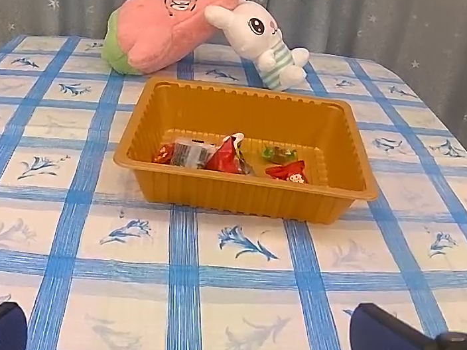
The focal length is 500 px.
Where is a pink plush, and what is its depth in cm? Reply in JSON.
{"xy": [163, 30], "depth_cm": 75.7}
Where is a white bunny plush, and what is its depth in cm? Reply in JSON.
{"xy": [263, 40], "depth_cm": 75.4}
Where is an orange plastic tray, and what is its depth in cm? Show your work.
Location: (349, 139)
Opposite edges: (123, 134), (371, 167)
Apparent size = √((371 − 123)² + (167 − 134)²) = 250 px
Real size ≈ 27.4 cm
Distance = focal length × real size / apparent size = 500 × 27.4 / 250 = 54.8 cm
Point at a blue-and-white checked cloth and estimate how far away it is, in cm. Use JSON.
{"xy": [136, 272], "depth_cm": 45.3}
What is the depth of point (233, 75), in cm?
86.5
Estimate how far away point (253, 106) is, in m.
0.64
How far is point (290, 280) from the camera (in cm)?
45.8
